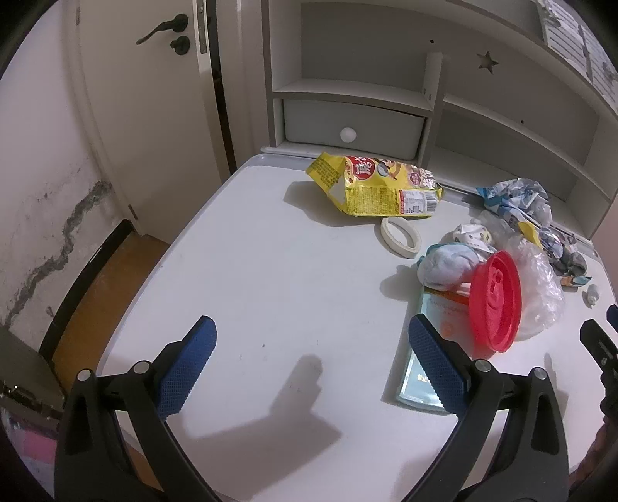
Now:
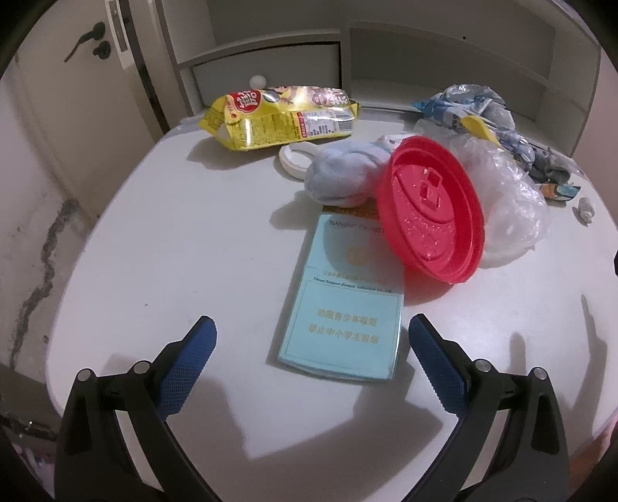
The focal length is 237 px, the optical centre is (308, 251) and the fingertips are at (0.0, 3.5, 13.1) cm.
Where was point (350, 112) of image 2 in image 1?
[436, 196]
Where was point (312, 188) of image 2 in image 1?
[427, 276]
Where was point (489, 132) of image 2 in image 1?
[535, 235]
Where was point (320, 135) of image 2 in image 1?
[412, 214]
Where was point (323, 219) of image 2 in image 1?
[425, 297]
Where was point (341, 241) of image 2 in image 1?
[437, 317]
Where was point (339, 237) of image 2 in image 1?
[436, 313]
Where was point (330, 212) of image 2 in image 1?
[429, 293]
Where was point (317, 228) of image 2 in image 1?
[422, 305]
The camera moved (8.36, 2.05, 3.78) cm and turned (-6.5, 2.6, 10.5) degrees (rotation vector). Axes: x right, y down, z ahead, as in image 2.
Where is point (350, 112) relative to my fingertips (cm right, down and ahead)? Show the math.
Match in image 1: (436, 196)
Lens distortion: too large to triangulate
Depth by eye ≈ 21.0 cm
Right of the camera ≈ 4.2 cm
Down from the camera ≈ -14.3 cm
Offset = (right, down, depth) − fingertips = (4.2, -14.3, 21.0) − (0.0, 3.5, 13.1) = (4.2, -17.8, 7.9) cm
Between the fingers? no
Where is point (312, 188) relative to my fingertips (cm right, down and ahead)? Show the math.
Match in image 1: (427, 276)
Lens distortion: too large to triangulate
Depth by eye ≈ 13.7 cm
Right of the camera = (x − centre x) × depth ÷ focal length = (312 − 308) × 13.7 ÷ 237 = 0.2 cm
Down from the camera = (y − centre y) × depth ÷ focal length = (188 − 251) × 13.7 ÷ 237 = -3.6 cm
Offset = (right, down, depth) − fingertips = (0.2, -3.6, 13.7) − (0.0, 3.5, 13.1) = (0.2, -7.1, 0.6) cm
Between the fingers? no
